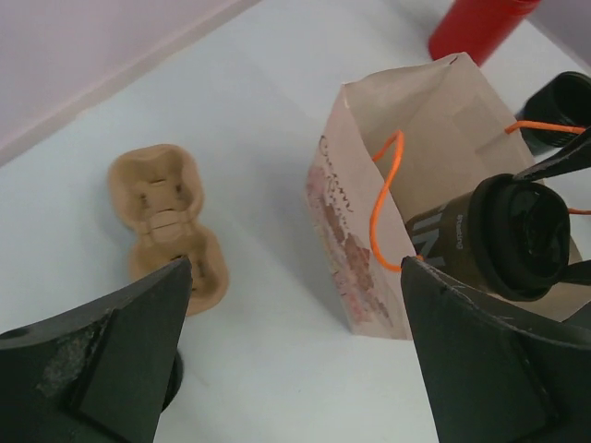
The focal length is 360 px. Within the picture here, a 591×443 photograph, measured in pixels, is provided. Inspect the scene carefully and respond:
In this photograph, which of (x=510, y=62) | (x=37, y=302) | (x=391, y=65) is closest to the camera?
(x=37, y=302)

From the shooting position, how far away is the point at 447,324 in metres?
0.10

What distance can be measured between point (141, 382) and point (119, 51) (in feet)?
1.81

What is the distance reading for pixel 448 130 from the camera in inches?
13.51

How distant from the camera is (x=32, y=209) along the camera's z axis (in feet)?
1.54

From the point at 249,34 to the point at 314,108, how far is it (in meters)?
0.17

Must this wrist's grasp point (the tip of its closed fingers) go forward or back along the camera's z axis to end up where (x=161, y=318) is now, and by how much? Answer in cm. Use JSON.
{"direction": "back", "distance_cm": 3.2}

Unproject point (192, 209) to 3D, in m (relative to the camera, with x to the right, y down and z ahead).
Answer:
(-0.129, -0.019, 0.437)

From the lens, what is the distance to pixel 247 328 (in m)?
0.47

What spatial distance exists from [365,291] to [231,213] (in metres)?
0.23

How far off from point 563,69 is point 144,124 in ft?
2.50

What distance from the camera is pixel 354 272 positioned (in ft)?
1.27

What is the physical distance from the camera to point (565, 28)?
72.0 cm

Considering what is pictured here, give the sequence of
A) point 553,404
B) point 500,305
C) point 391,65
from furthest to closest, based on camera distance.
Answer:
1. point 391,65
2. point 500,305
3. point 553,404

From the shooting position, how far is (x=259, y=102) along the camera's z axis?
56.2 cm

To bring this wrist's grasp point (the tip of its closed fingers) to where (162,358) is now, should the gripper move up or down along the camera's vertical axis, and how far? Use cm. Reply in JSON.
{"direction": "down", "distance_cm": 2.7}

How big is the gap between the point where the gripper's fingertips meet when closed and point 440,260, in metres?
0.16

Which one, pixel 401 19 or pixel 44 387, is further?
pixel 401 19

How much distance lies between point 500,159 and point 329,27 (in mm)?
444

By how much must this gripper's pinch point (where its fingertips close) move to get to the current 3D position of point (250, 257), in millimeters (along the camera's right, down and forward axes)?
(-64, 27, 344)

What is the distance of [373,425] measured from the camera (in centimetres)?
45.9

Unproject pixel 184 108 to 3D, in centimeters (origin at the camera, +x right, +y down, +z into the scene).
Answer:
(-17.2, -17.5, 54.1)

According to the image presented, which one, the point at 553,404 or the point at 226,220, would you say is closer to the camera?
the point at 553,404

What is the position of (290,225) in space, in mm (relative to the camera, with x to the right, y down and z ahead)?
(-12, 2, 514)

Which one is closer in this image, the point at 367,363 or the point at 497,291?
the point at 497,291

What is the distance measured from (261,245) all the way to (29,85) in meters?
0.36

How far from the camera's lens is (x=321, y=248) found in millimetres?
512
